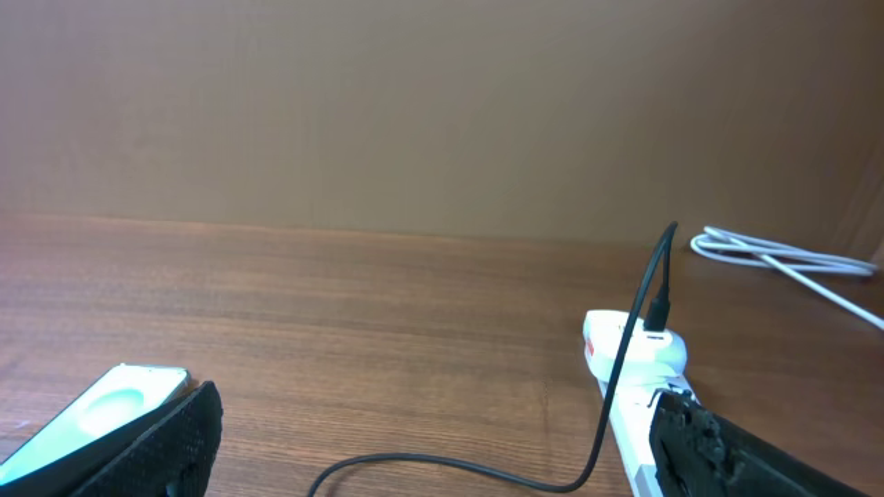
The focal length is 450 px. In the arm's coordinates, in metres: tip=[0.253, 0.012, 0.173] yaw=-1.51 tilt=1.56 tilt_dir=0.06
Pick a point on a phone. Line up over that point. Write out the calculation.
Phone: at (133, 388)
Spot straight below the gripper: below the image
Offset right in the image ≈ -0.230 m
Offset up in the image ≈ 0.191 m
Image right, in the arm's axes = (cos(yaw), sin(yaw)) = (cos(-1.51), sin(-1.51)) = (0.061, -0.998)
Image up, in the arm's axes = (-sin(yaw), cos(yaw)) = (0.998, 0.061)
Move = offset right · image right + offset up · image up = -0.230 · (0.061, -0.998) + 0.191 · (0.998, 0.061) = (0.177, 0.241) m
Target = tip + move = (0.253, 0.012) + (0.177, 0.241) = (0.430, 0.253) m
Distance to move = √(0.177² + 0.241²) = 0.299 m
Lined up already (within 0.02 m)? 0.299 ≥ 0.02, so no
